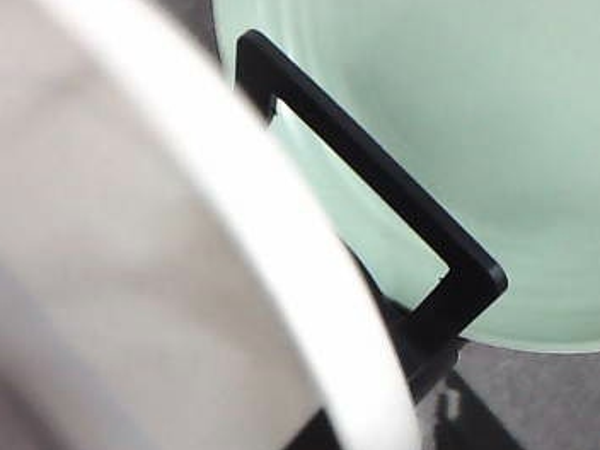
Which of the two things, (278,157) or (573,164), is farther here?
(573,164)

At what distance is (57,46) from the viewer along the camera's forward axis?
0.147 meters

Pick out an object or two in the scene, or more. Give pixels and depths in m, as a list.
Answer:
- white plate [91,317]: 0.176 m
- rack [389,178]: 0.221 m
- pale green plate [585,43]: 0.223 m

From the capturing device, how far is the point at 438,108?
0.839ft

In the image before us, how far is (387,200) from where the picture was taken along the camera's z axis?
22.7 cm

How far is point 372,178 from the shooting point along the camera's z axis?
226 millimetres

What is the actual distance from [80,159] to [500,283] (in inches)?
4.56

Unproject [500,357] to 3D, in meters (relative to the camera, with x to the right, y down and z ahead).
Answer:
(0.075, 0.050, 0.284)

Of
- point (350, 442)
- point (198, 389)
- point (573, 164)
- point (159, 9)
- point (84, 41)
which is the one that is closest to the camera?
point (350, 442)

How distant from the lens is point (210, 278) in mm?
150

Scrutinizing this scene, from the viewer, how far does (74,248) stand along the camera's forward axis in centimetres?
17.0

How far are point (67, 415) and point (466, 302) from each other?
11.2 centimetres

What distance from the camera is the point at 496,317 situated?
0.250 m

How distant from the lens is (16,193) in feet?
0.567

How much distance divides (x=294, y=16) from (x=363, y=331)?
0.614 ft

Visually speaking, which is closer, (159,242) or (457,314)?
(159,242)

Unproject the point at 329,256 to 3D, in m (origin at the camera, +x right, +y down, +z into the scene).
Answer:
(0.004, 0.004, 0.105)

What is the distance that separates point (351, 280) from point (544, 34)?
0.157 m
